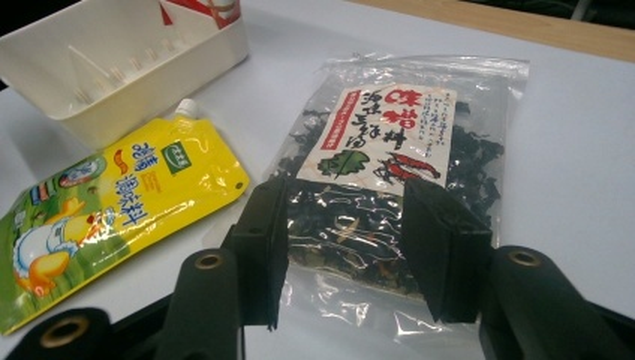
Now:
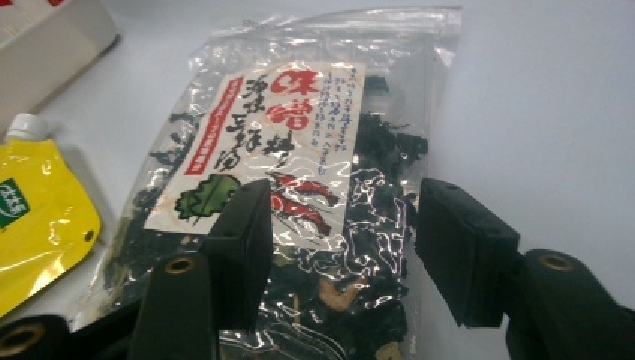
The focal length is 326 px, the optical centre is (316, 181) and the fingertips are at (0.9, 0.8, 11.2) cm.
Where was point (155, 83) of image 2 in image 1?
[280, 90]
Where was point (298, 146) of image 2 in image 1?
[409, 138]
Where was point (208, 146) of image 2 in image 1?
[337, 132]
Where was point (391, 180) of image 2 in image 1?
[477, 168]
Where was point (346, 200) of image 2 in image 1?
[446, 176]
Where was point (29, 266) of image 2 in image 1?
[194, 201]
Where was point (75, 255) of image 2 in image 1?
[229, 197]
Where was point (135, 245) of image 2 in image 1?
[292, 186]
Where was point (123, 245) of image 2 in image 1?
[282, 186]
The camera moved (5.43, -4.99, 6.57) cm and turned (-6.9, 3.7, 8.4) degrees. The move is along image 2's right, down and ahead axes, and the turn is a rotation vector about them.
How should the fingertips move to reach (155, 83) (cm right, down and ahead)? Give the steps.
Match in image 1: (280, 90)
Lens distortion: small
With the camera's turn undone = (280, 90) rotated by (6.9, -3.7, -8.4) degrees = (240, 53)
Parallax in x = 240 - 155 = 85 px
Pixels from centre = 240 - 316 = -76 px
Depth = (focal length × move right - pixels from centre × move ahead) / parallax = (326 × 5.43 - (-76) × 6.57) / 85 = (1770.18 - (-499.32)) / 85 = 2269.5 / 85 = 26.7 cm
Right of the camera = (x - centre x) × depth / focal length = (155 - 316) × 26.7 / 326 = -13.2 cm
Down from the camera = (y - centre y) × depth / focal length = (83 - 181) × 26.7 / 326 = -8.0 cm
From the fingertips = (right, down, depth) - fingertips = (-13.2, -8.0, 26.7) - (0.9, 0.8, 11.2) = (-14.1, -8.8, 15.5) cm
If I closed now, would that point be between the fingertips? no
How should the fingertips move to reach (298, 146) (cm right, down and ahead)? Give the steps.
Match in image 1: (409, 138)
Lens distortion: small
With the camera's turn undone = (409, 138) rotated by (6.9, -3.7, -8.4) degrees = (379, 86)
Parallax in x = 379 - 298 = 81 px
Pixels from centre = 379 - 316 = 63 px
Depth = (focal length × move right - pixels from centre × move ahead) / parallax = (326 × 5.43 - 63 × 6.57) / 81 = (1770.18 - 413.91) / 81 = 1356.27 / 81 = 16.7 cm
Right of the camera = (x - centre x) × depth / focal length = (298 - 316) × 16.7 / 326 = -0.9 cm
Down from the camera = (y - centre y) × depth / focal length = (146 - 181) × 16.7 / 326 = -1.8 cm
From the fingertips = (right, down, depth) - fingertips = (-0.9, -1.8, 16.7) - (0.9, 0.8, 11.2) = (-1.8, -2.6, 5.5) cm
If I closed now, would that point be between the fingertips? no
